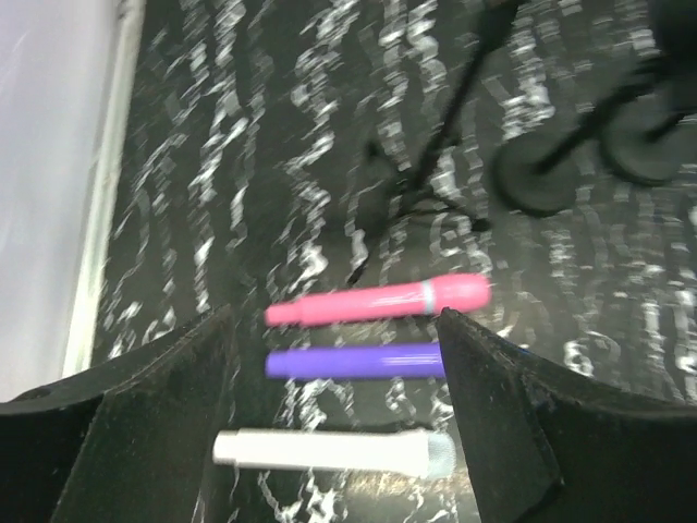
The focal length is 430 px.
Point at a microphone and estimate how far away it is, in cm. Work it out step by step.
Pixel: (419, 452)
Edge pixels: (215, 441), (455, 456)
Size in pixels = √((455 − 215)² + (456 − 441)²) = 240 px
Actual size ≈ 23.7 cm
Distance from the camera = focal length × actual size ÷ size in pixels = 430 × 23.7 ÷ 240 = 42.5 cm
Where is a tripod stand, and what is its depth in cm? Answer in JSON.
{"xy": [407, 185], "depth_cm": 50.3}
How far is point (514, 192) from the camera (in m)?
0.505
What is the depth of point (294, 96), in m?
0.540
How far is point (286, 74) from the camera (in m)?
0.547
